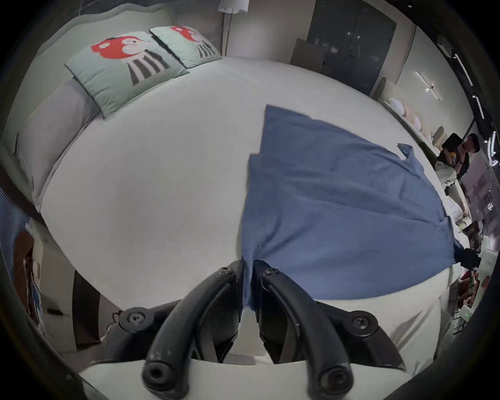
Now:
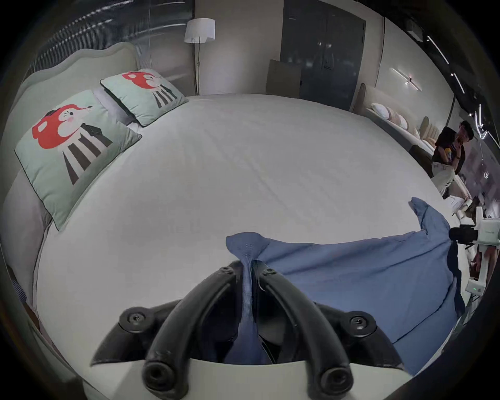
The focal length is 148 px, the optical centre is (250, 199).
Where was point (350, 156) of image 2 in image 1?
[353, 109]
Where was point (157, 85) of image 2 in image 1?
[200, 40]
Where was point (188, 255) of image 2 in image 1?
[246, 111]
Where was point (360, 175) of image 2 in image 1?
[359, 117]
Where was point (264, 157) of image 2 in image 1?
[291, 90]
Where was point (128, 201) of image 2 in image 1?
[192, 94]
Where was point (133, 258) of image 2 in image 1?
[201, 111]
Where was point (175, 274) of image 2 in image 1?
[237, 116]
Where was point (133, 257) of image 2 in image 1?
[201, 111]
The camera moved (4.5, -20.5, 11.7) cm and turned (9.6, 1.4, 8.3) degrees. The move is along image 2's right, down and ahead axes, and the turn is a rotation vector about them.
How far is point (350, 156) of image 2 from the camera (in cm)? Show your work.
In image 1: (353, 109)
Lens distortion: too large to triangulate
Depth ≈ 36.0 cm
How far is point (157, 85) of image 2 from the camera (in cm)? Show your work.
In image 1: (200, 40)
Lens distortion: too large to triangulate
Depth ≈ 52.6 cm
